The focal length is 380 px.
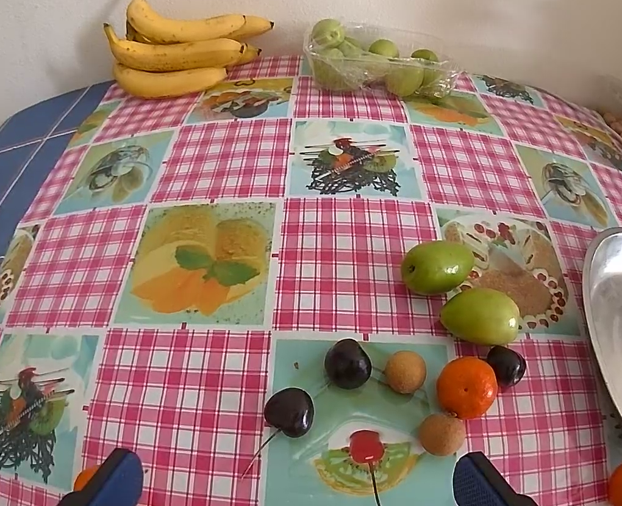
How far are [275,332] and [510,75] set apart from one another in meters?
0.557

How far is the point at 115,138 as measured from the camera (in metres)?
0.397

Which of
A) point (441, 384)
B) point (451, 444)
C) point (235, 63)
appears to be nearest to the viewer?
point (451, 444)

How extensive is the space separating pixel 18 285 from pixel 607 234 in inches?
21.22

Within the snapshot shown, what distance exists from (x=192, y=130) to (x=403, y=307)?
295 mm

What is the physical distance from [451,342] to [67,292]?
303 mm

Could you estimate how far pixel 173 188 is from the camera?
332 mm

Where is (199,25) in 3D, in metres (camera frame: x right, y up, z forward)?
(-0.136, 0.310, 0.415)

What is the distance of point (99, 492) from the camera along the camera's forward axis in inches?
2.63

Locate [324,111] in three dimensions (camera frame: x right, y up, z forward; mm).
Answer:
(15, 160, 400)

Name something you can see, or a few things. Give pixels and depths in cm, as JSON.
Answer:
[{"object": "dark cherry", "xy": [289, 411], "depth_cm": 18.9}, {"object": "orange", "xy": [467, 387], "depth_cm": 18.8}]

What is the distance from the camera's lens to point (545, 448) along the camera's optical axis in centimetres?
18.6

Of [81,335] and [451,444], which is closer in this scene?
[451,444]

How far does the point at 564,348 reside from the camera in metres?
0.231

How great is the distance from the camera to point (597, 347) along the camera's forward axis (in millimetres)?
196

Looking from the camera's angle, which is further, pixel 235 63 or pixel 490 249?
pixel 235 63

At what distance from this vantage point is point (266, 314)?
249mm

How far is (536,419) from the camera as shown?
19.9 centimetres
